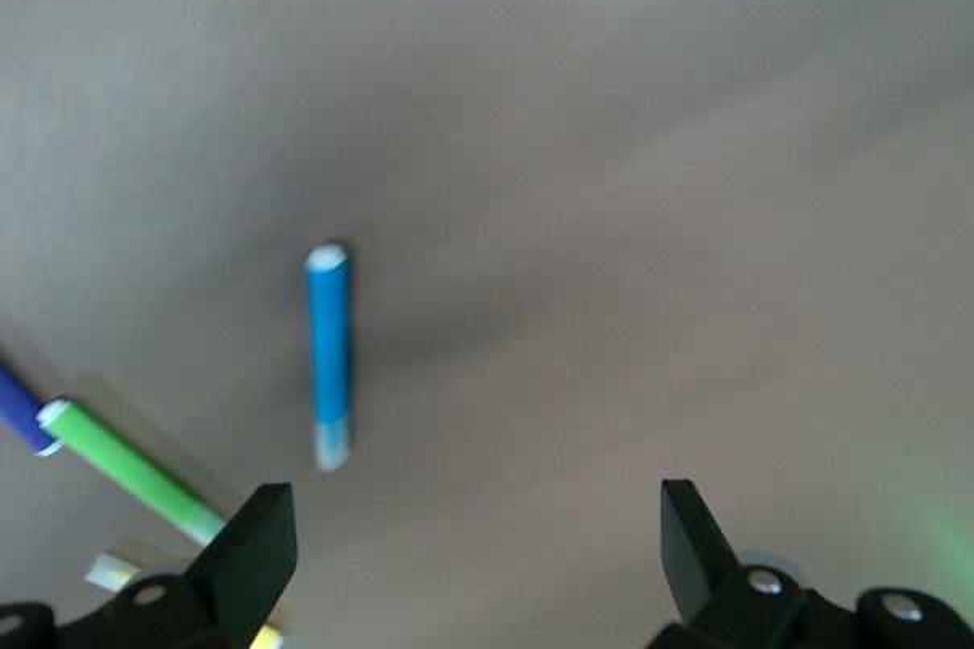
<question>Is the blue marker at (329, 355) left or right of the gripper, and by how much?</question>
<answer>Roughly 8.0 cm left for the blue marker at (329, 355).</answer>
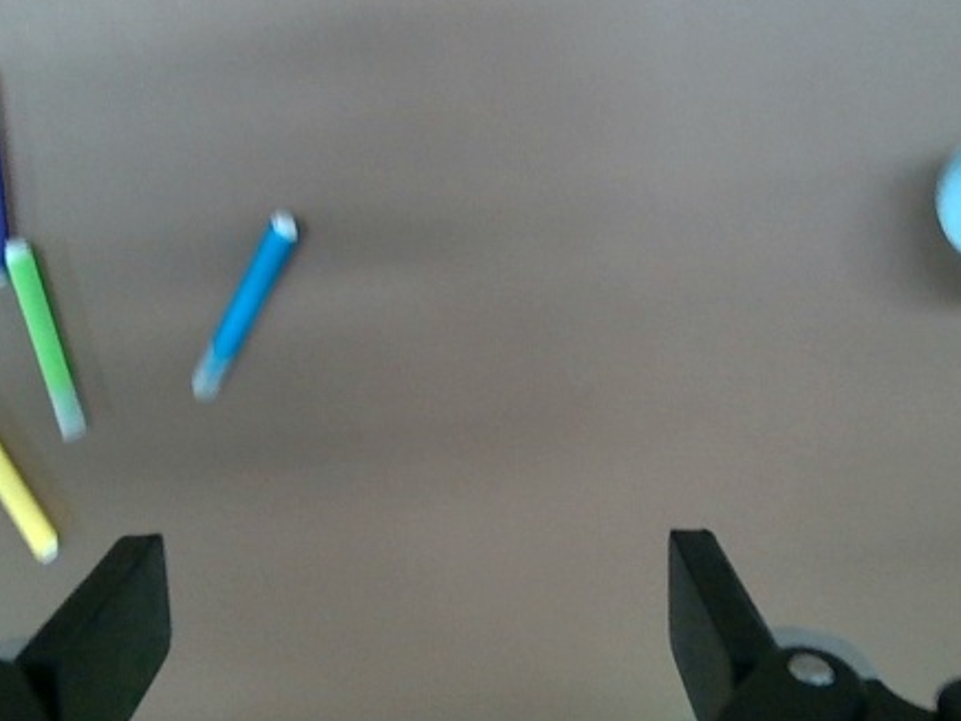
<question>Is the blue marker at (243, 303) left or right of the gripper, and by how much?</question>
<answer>Roughly 12.6 cm left for the blue marker at (243, 303).</answer>
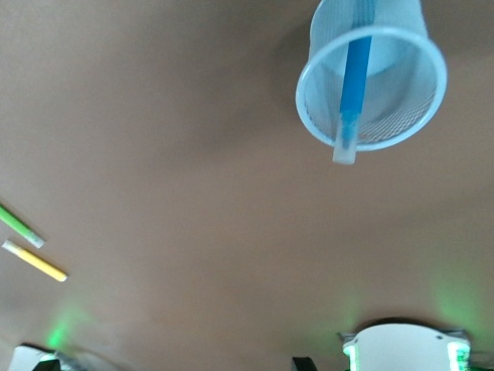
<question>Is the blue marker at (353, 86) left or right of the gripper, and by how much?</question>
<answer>Roughly 11.9 cm right for the blue marker at (353, 86).</answer>
